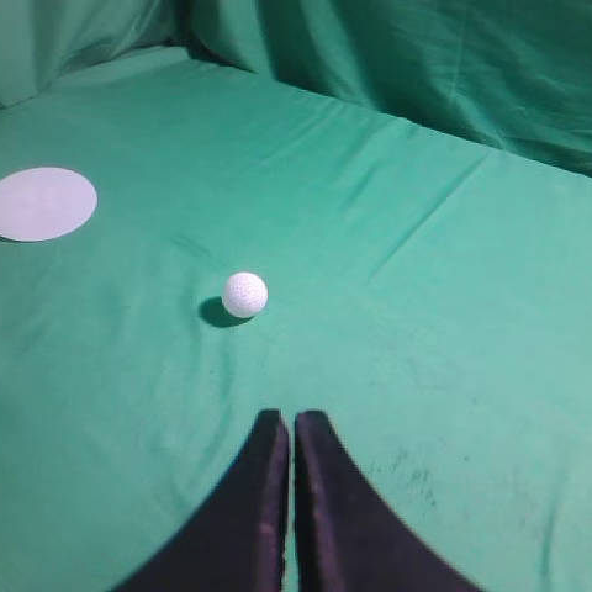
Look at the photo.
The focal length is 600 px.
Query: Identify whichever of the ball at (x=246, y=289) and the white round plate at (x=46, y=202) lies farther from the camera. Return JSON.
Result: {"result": "white round plate"}
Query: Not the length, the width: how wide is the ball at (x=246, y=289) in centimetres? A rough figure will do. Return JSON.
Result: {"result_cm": 4}
